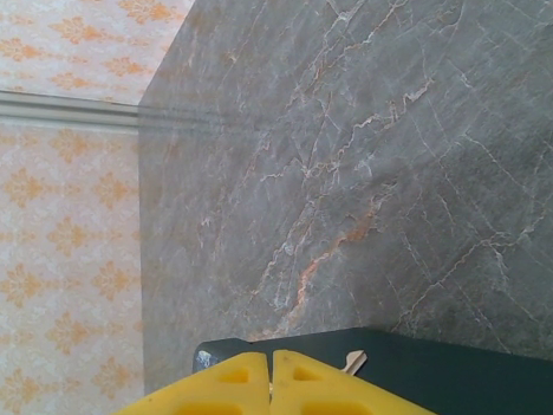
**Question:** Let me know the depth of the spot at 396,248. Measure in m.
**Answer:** About 0.191 m from the camera.

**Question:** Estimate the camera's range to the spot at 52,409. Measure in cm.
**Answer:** It's 64.0 cm away.

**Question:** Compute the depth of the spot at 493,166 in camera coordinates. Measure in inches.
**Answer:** Roughly 5.9 in.

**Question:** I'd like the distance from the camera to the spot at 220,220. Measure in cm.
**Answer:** 37.2 cm from the camera.

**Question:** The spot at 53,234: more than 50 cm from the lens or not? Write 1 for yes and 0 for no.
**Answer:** 1

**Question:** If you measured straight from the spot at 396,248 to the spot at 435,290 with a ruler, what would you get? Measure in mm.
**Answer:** Around 25 mm, point to point.

